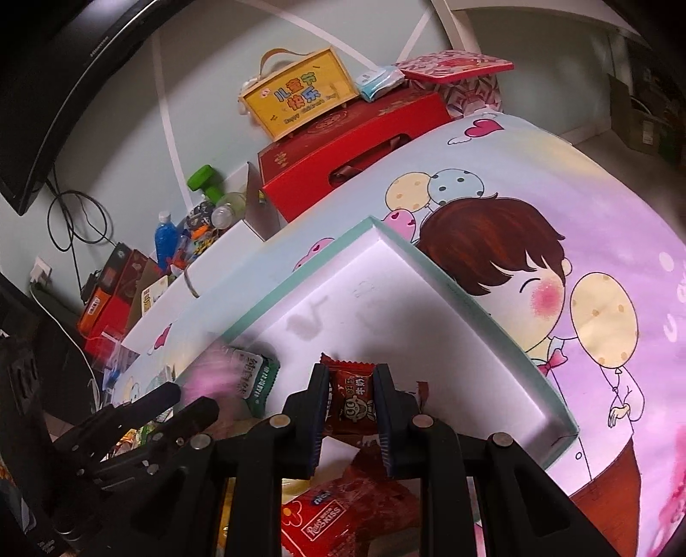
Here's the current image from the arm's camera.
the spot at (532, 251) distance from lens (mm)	158
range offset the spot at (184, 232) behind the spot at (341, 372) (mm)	445
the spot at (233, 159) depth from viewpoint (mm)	519
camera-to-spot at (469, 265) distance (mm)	183
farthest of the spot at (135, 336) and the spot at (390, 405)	spot at (135, 336)
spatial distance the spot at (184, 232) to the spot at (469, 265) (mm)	653
